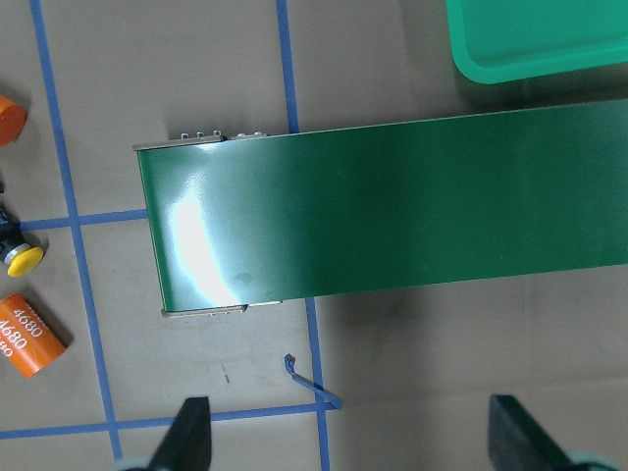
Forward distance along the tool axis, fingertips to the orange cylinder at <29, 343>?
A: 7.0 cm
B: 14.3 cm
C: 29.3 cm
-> C
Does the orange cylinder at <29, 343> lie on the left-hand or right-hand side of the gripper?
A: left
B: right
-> A
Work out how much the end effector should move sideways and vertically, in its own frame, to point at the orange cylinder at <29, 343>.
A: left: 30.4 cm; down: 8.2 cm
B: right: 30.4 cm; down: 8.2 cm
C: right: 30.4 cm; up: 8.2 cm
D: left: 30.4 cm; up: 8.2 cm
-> A
